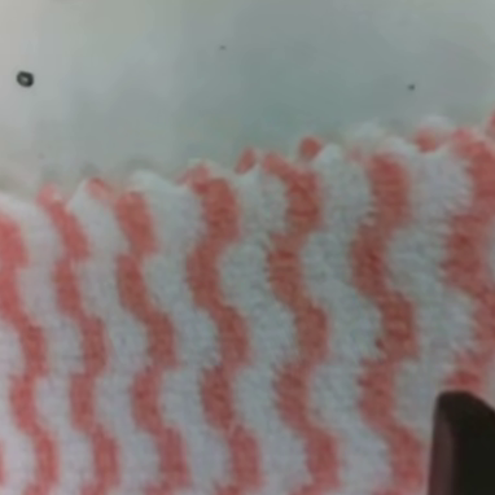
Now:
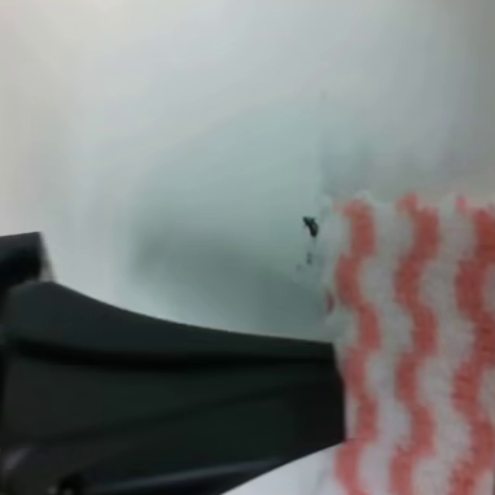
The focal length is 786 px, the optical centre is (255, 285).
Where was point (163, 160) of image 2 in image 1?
out of view
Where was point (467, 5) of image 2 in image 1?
out of view
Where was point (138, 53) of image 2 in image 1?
out of view
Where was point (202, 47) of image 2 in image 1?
out of view
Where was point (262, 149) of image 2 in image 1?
out of view
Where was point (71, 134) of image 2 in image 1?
out of view
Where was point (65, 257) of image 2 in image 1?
out of view
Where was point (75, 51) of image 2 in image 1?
out of view
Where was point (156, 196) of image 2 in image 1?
out of view
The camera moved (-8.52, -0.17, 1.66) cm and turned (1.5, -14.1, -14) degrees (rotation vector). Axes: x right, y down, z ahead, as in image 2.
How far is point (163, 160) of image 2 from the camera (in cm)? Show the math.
Match in image 1: out of view, so can't triangulate
Estimated depth ≈ 22.3 cm
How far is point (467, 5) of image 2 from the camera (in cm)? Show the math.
Match in image 1: out of view, so can't triangulate
Estimated depth ≈ 16.5 cm
